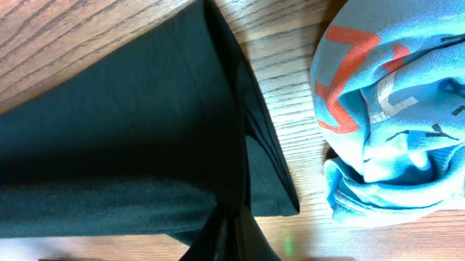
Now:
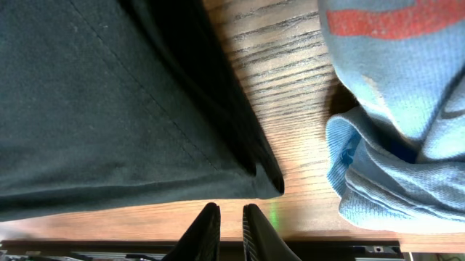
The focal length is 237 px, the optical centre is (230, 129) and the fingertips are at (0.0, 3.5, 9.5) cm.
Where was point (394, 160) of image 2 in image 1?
[354, 183]
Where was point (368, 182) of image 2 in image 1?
[345, 197]
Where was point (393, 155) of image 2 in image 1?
[354, 180]
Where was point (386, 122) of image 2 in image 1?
[350, 164]
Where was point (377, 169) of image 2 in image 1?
[348, 189]
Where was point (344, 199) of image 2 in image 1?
[334, 210]
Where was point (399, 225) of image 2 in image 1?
[361, 220]
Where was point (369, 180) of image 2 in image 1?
[345, 196]
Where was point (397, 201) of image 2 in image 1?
[357, 205]
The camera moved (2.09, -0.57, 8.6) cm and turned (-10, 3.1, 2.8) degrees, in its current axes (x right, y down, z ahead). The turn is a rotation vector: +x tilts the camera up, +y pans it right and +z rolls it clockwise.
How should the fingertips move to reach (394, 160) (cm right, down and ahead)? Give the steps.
In image 1: (354, 183)
Lens distortion: small
With the camera's turn undone = (354, 183) rotated by (10, -3.1, -2.8) degrees = (337, 134)
Disparity in x = 337 − 394 = -57 px
Pixels from centre = 337 − 230 = 107 px
Depth = (focal length × move right − pixels from centre × move ahead) ÷ disparity = (237 × 2.09 − 107 × 8.6) ÷ (-57) = (495.33 − 920.2) ÷ (-57) = -424.87 ÷ (-57) = 7.5 cm
Right of the camera = (x − centre x) × depth ÷ focal length = (394 − 230) × 7.5 ÷ 237 = 5.2 cm
Down from the camera = (y − centre y) × depth ÷ focal length = (160 − 129) × 7.5 ÷ 237 = 1.0 cm
From the fingertips = (right, down, depth) − fingertips = (5.2, 1.0, 7.5) − (0.0, 3.5, 9.5) = (5.2, -2.5, -2.0) cm
Is that point where the fingertips would close? no
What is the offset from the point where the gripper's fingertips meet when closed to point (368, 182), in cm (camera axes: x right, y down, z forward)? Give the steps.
In image 1: (345, 197)
Lens distortion: small
With the camera's turn undone = (345, 197) rotated by (10, -3.1, -2.8) degrees = (328, 148)
Disparity in x = 328 − 368 = -40 px
Pixels from centre = 328 − 230 = 98 px
Depth = (focal length × move right − pixels from centre × move ahead) ÷ disparity = (237 × 2.09 − 98 × 8.6) ÷ (-40) = (495.33 − 842.8) ÷ (-40) = -347.47 ÷ (-40) = 8.7 cm
Right of the camera = (x − centre x) × depth ÷ focal length = (368 − 230) × 8.7 ÷ 237 = 5.1 cm
Down from the camera = (y − centre y) × depth ÷ focal length = (182 − 129) × 8.7 ÷ 237 = 1.9 cm
From the fingertips = (right, down, depth) − fingertips = (5.1, 1.9, 8.7) − (0.0, 3.5, 9.5) = (5.1, -1.6, -0.8) cm
Is that point where the fingertips would close? no
